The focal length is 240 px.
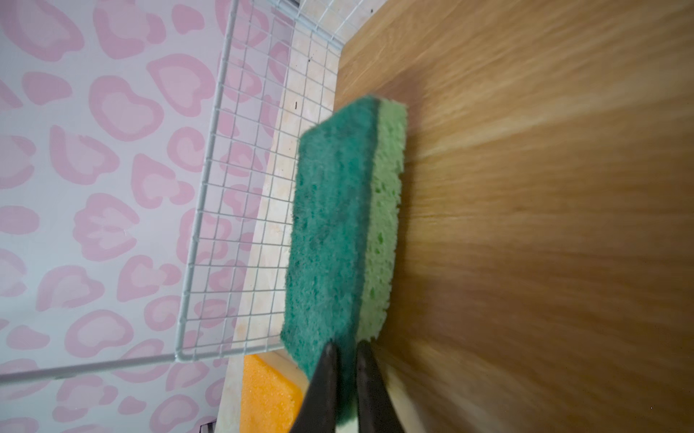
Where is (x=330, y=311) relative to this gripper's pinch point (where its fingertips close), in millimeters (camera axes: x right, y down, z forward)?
(-5, -14, 7)

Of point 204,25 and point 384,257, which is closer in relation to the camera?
point 384,257

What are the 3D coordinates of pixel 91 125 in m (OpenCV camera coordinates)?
(-0.312, -0.108, 0.299)

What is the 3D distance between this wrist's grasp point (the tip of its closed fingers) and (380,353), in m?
0.019

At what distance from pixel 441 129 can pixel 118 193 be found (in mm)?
415

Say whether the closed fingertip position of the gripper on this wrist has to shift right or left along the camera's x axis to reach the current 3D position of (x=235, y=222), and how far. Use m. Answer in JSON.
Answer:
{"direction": "left", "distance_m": 0.187}

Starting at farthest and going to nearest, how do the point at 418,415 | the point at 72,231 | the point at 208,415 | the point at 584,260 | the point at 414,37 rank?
1. the point at 208,415
2. the point at 72,231
3. the point at 414,37
4. the point at 418,415
5. the point at 584,260

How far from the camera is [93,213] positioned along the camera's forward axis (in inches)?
12.57

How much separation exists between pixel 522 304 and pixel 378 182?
0.056 metres

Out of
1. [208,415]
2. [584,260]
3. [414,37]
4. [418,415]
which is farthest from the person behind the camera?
[208,415]

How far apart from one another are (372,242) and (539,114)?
61mm

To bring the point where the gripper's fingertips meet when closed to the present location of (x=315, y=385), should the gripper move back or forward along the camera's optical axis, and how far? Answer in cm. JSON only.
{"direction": "back", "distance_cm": 2.4}

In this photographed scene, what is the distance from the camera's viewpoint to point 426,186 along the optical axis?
95mm

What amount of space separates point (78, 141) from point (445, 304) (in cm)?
43.4

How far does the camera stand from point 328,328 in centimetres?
10.1

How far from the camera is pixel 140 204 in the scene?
342mm

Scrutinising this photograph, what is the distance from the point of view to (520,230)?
0.067m

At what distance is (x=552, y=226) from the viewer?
2.42 inches

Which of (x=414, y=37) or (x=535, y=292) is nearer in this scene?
(x=535, y=292)

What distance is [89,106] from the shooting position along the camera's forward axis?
0.966 ft

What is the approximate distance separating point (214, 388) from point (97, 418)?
0.162m

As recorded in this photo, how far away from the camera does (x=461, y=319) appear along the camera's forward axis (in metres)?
0.077

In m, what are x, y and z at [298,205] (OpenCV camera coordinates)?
(-0.026, -0.007, 0.137)

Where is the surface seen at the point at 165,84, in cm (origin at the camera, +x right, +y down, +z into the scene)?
(-24.1, -16.9, 32.7)

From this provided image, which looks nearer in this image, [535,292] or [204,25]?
[535,292]

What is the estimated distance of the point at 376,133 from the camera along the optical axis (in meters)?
0.092

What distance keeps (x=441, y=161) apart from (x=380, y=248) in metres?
0.038
